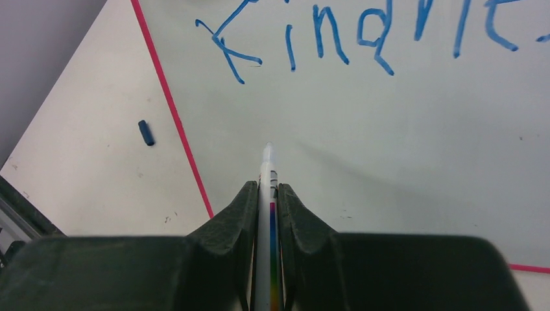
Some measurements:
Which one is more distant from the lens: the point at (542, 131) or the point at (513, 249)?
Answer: point at (513, 249)
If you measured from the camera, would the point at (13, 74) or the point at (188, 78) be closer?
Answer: point at (188, 78)
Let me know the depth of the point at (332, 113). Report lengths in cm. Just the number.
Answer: 21.1
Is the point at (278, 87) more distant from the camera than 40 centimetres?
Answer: No.
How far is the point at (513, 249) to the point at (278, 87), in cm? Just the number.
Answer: 23.6
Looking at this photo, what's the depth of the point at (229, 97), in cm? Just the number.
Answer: 22.8
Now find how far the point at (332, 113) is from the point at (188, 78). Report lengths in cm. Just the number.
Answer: 11.9
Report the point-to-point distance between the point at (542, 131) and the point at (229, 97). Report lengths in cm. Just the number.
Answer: 21.7
